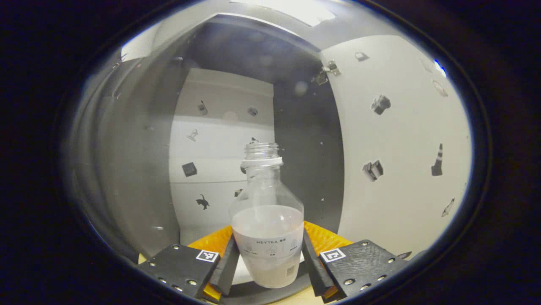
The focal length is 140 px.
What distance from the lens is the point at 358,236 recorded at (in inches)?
8.15

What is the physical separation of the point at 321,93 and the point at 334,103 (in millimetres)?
62

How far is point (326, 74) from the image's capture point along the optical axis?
302 mm

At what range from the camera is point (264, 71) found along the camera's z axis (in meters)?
0.431

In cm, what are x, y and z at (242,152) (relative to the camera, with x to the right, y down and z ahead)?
(-9.3, -0.6, 44.8)

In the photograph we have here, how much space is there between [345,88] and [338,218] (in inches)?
14.61

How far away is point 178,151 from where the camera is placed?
0.336m

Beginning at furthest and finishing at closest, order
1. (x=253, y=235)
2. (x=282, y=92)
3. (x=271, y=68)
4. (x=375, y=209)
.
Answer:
1. (x=282, y=92)
2. (x=271, y=68)
3. (x=375, y=209)
4. (x=253, y=235)

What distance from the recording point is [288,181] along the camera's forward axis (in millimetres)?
451

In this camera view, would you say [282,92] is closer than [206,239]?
No

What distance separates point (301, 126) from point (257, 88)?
29.0 centimetres

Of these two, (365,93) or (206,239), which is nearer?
(206,239)

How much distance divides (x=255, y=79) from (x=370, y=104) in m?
0.474

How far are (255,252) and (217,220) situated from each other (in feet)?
1.197

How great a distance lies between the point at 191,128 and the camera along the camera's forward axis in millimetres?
365

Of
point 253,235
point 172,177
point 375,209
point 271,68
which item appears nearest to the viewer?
point 253,235

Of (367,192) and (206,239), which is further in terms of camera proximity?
(367,192)

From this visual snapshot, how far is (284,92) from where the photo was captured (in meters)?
0.482

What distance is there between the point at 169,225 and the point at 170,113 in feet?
1.012

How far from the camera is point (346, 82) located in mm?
256

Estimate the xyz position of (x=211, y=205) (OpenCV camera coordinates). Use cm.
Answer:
(-18.1, 18.1, 36.6)

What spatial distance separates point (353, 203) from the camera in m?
0.245

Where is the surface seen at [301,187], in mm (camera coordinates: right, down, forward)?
(97, 117, 396)
